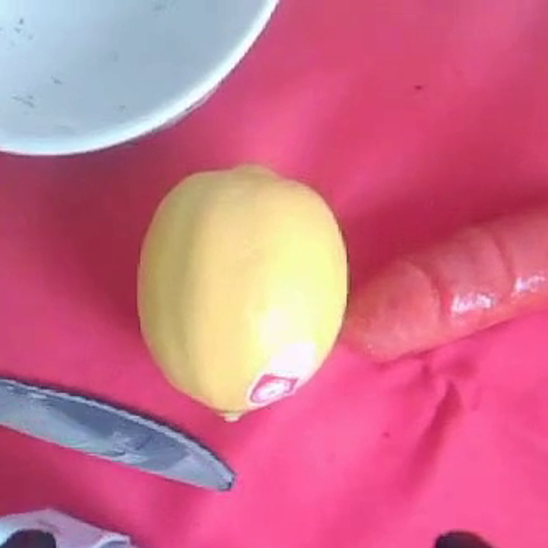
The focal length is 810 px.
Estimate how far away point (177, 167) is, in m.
0.258
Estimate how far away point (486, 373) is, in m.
0.237
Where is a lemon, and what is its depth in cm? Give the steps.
Location: (241, 273)
Edges: (194, 396), (287, 179)
Span in the image = √((287 - 194)² + (396 - 179)²) = 236 px
Actual span ≈ 6.1 cm
Distance = focal length · actual span / span in the image = 810 · 6.1 / 236 = 20.9 cm
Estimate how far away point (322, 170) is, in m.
0.251
